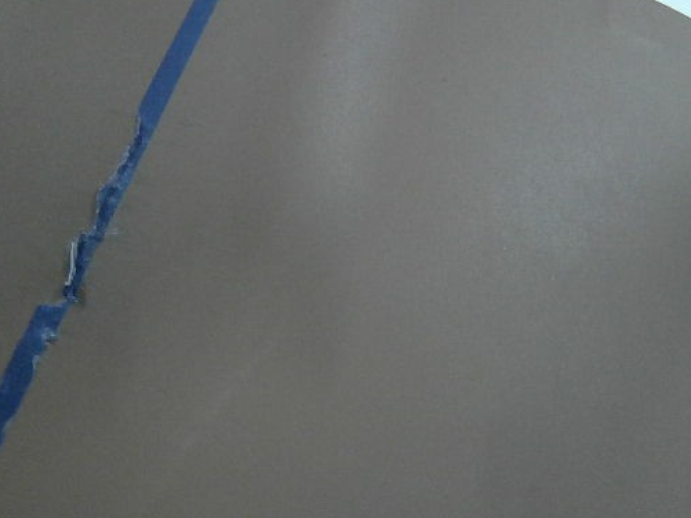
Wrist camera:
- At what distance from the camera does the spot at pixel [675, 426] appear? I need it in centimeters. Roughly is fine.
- 29 cm
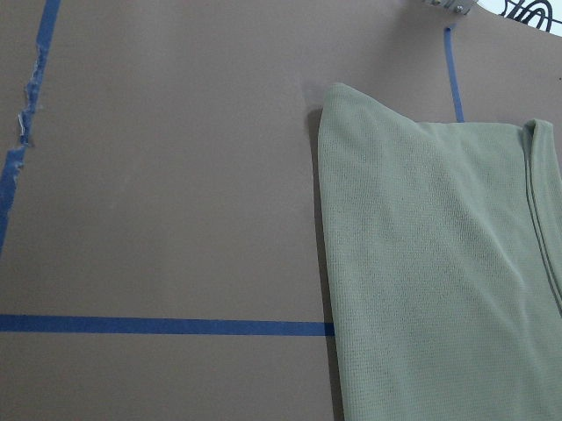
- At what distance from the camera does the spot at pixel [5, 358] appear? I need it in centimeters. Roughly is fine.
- 24 cm
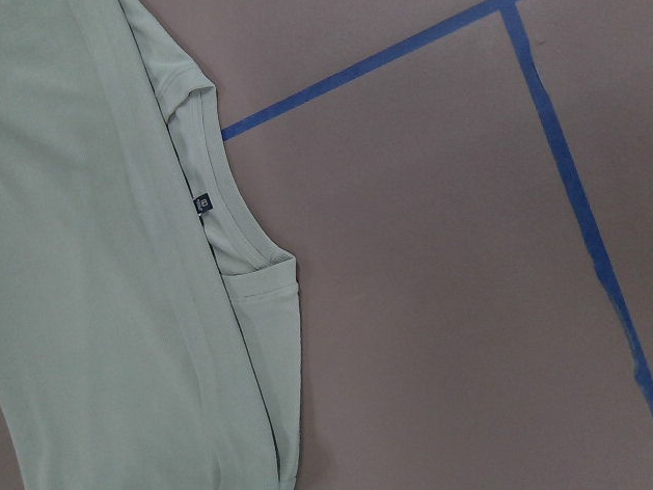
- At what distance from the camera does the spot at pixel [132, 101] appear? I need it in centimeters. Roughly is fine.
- 42 cm
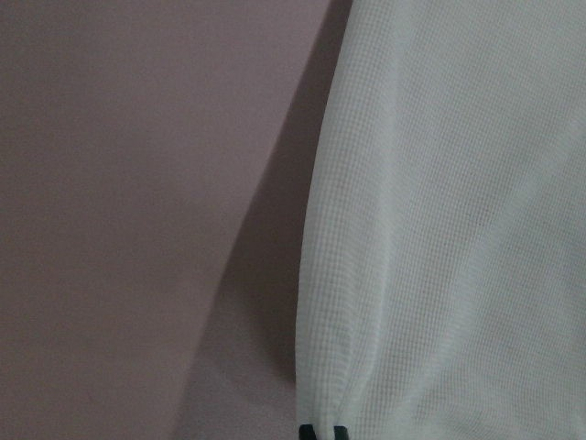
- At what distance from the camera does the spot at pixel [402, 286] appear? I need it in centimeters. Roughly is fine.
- 20 cm
